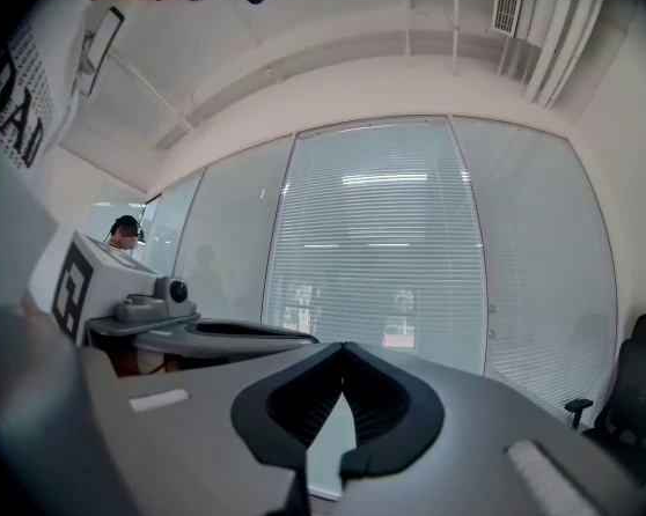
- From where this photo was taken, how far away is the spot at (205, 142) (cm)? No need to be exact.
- 177 centimetres.
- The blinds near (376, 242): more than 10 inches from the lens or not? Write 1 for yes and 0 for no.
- 1
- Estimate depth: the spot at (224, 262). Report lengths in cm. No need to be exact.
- 114 centimetres.
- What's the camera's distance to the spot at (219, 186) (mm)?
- 1377 millimetres.
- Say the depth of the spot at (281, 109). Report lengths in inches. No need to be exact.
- 54 inches.
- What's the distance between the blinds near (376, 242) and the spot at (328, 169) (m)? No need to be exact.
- 0.56 metres.
